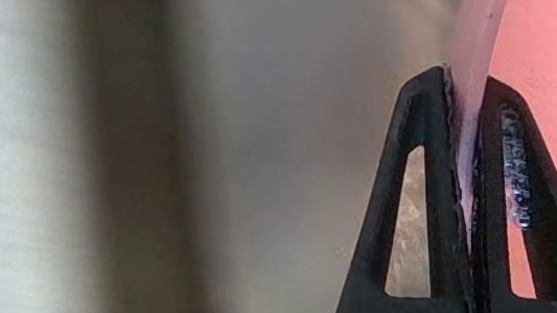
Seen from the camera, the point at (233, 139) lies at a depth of 18 inches.
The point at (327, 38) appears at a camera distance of 18 inches.
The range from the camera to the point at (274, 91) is 18 inches.
